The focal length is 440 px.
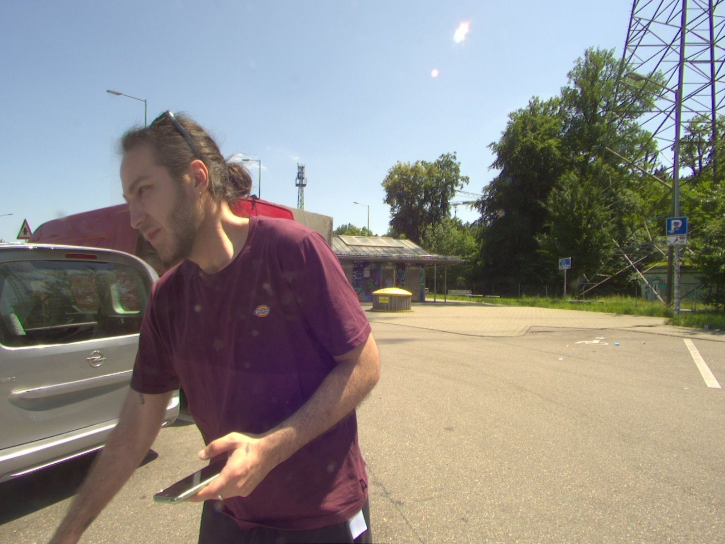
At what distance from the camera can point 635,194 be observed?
171ft

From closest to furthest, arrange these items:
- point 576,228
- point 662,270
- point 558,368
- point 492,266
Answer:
1. point 558,368
2. point 576,228
3. point 662,270
4. point 492,266

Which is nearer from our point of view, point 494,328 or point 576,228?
point 494,328

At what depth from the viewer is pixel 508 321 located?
17.8 metres

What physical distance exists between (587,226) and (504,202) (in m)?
18.5

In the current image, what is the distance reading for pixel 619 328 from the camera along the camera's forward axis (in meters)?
15.3

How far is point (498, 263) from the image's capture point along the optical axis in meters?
58.0

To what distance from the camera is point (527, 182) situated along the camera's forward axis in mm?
53819

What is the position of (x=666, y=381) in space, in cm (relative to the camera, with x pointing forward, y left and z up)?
(716, -466, -162)

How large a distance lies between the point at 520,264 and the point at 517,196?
7416mm

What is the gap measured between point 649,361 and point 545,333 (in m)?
4.90

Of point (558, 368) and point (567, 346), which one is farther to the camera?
point (567, 346)

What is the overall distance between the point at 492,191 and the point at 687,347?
4468cm

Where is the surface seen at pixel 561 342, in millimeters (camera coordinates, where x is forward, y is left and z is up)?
(11848, -5103, -1770)

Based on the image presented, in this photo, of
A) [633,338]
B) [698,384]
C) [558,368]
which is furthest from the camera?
[633,338]

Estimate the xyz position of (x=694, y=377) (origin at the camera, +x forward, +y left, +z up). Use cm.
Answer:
(745, -528, -163)

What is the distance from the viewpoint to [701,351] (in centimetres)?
1052

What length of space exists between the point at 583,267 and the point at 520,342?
24419mm

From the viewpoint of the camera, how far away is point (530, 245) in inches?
2074

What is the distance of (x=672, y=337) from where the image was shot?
1303cm

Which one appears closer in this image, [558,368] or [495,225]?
[558,368]

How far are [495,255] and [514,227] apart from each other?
16.0 ft

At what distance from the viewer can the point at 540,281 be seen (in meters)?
49.7
